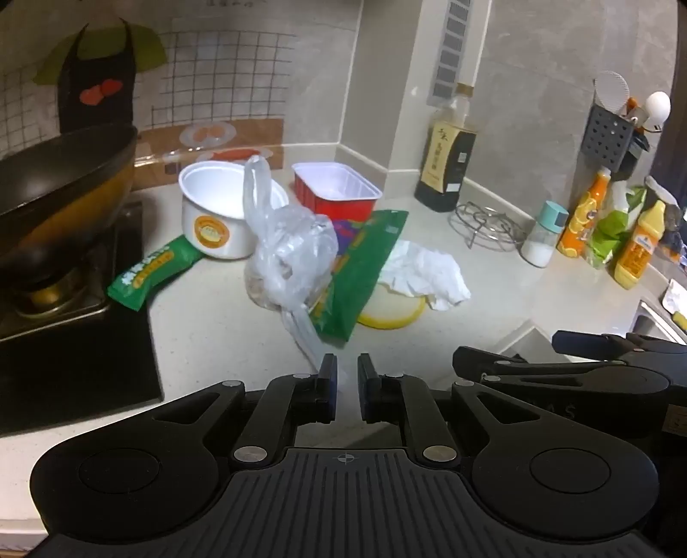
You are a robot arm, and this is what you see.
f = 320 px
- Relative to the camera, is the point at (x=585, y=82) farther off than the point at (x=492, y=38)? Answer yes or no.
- No
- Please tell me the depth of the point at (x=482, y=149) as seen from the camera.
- 0.618 meters
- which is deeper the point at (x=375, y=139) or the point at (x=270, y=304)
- The point at (x=375, y=139)
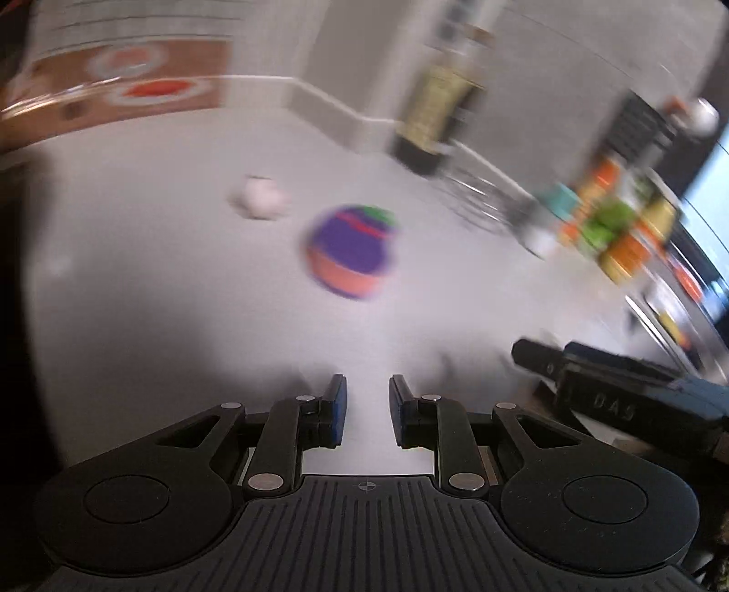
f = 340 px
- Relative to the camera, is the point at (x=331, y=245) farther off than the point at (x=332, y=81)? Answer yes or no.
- No
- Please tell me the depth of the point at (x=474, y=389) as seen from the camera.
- 0.261 meters
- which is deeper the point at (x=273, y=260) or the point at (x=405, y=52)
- The point at (x=405, y=52)
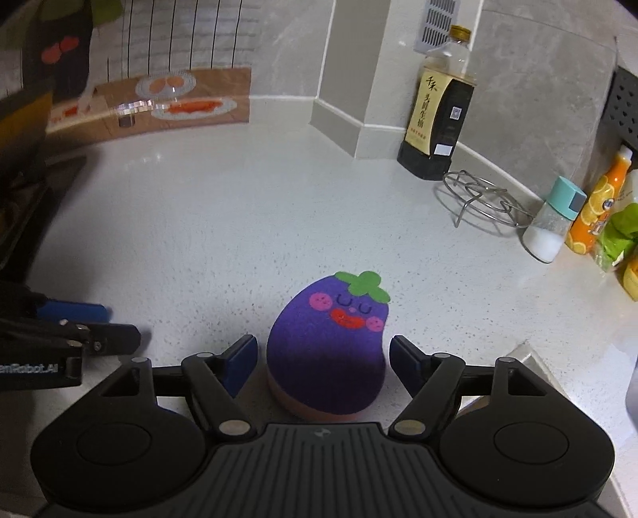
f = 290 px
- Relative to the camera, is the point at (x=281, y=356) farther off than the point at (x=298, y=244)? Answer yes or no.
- No
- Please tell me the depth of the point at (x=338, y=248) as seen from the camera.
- 0.282 meters
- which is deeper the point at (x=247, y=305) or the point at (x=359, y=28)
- The point at (x=359, y=28)
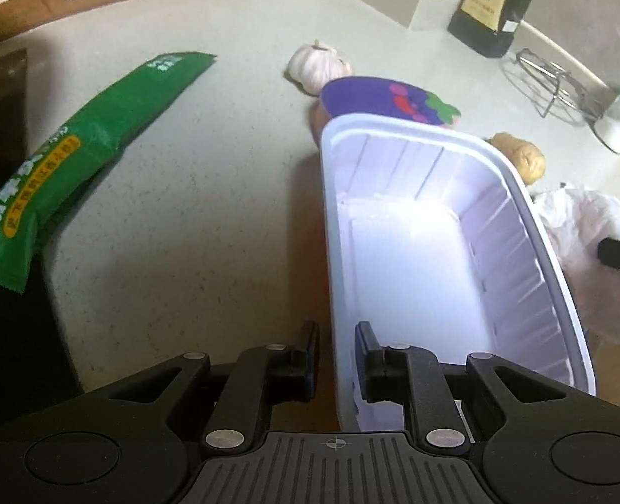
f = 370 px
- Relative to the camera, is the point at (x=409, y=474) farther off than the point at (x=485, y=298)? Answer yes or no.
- No
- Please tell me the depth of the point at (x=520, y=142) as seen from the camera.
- 0.251 meters
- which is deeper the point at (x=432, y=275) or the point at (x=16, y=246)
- The point at (x=432, y=275)
